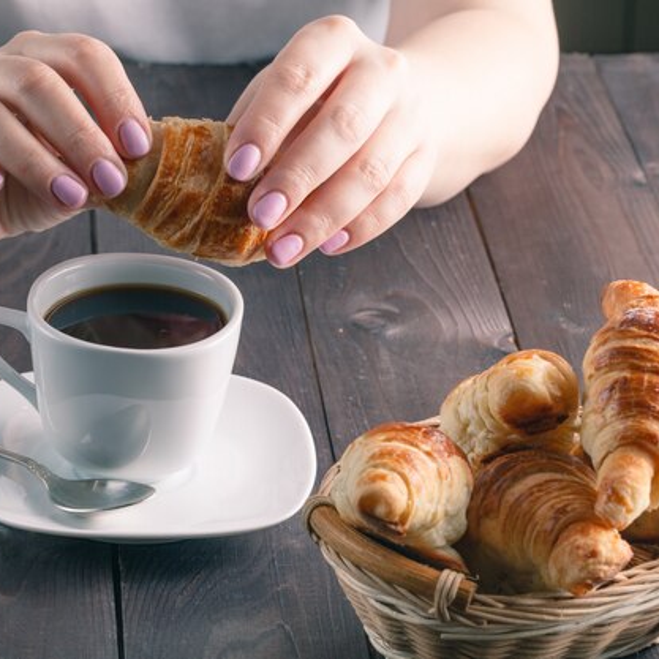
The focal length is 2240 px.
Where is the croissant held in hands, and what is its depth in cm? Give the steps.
Position in the image: (190, 195)
Opposite edges: (150, 127), (244, 264)
Span in the image = √((244 − 150)² + (264 − 127)²) = 166 px
Real span ≈ 6.9 cm
Distance from the camera = focal length × real span / span in the image = 2240 × 6.9 / 166 = 93.1 cm
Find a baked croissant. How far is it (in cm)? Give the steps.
Position in the image: (647, 399)
Opposite edges: (631, 522), (653, 288)
Span in the image = √((653 − 631)² + (522 − 288)²) = 235 px
Real span ≈ 9.1 cm
Distance from the camera = focal length × real span / span in the image = 2240 × 9.1 / 235 = 86.7 cm
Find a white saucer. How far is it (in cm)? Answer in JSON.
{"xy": [184, 509], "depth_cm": 95.0}
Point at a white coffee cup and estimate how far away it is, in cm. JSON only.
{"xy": [120, 383], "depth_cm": 92.2}
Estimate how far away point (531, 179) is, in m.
1.24
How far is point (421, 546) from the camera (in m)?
0.85
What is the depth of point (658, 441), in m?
0.85
